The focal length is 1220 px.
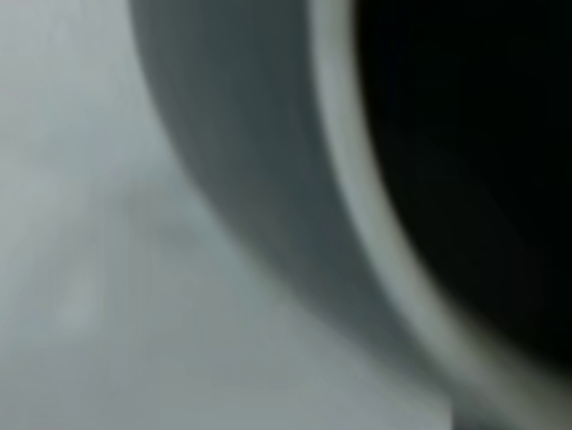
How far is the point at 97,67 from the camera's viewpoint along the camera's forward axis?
0.575 feet

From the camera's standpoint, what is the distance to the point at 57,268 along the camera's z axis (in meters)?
0.181

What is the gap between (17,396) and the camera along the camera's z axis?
0.185m

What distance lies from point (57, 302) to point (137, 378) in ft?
0.058

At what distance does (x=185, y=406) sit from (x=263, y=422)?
13 mm

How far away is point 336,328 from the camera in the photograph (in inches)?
7.58

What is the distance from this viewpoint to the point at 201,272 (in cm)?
18.6

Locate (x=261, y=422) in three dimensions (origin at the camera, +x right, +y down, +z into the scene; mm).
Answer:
(-4, 33, 193)

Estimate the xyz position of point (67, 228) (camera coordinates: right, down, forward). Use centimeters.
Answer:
(-3.3, 0.2, 18.0)

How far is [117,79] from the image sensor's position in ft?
0.580

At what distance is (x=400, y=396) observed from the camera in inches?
7.77

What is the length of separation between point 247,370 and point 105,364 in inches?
0.88

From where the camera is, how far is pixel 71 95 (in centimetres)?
17.6

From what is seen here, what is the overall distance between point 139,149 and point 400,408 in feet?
0.196

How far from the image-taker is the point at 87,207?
0.180 meters

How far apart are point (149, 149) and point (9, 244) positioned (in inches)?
1.00

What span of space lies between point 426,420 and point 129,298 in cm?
5.3

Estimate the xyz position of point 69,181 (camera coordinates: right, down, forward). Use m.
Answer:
(-0.032, -0.005, 0.178)
